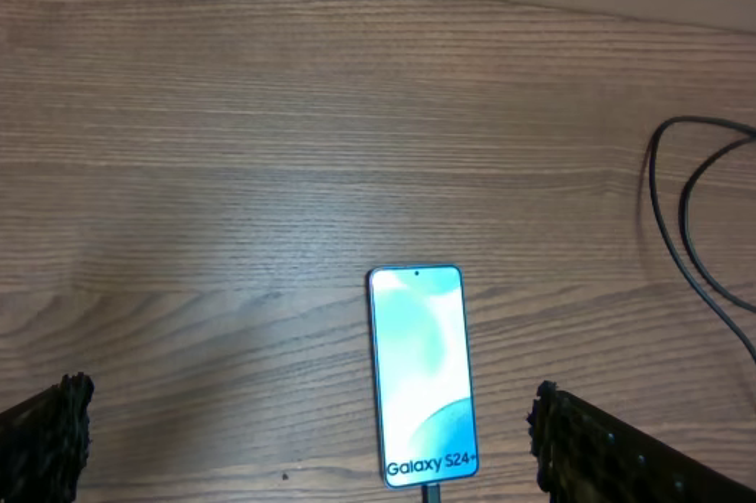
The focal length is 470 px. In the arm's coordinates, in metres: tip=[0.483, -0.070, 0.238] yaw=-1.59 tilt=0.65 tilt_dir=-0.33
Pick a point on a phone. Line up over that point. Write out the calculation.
Phone: pixel (427, 437)
Where the gripper would land: (234, 345)
Error right in the picture ≈ 0.141 m
Error up in the picture ≈ -0.065 m
Picture right, in the arm's axes = (cos(yaw), sin(yaw)) = (cos(-1.59), sin(-1.59)) = (-0.019, -1.000)
Picture up, in the arm's axes = (-sin(yaw), cos(yaw)) = (1.000, -0.019)
Move = error right × picture right + error up × picture up = 0.141 × (-0.019, -1.000) + (-0.065) × (1.000, -0.019) = (-0.068, -0.140) m
Target = tip + move = (0.483, -0.070) + (-0.068, -0.140) = (0.415, -0.210) m
Distance to move = √((-0.068)² + (-0.140)²) = 0.156 m
Lined up already (within 0.02 m)? 0.156 ≥ 0.02, so no
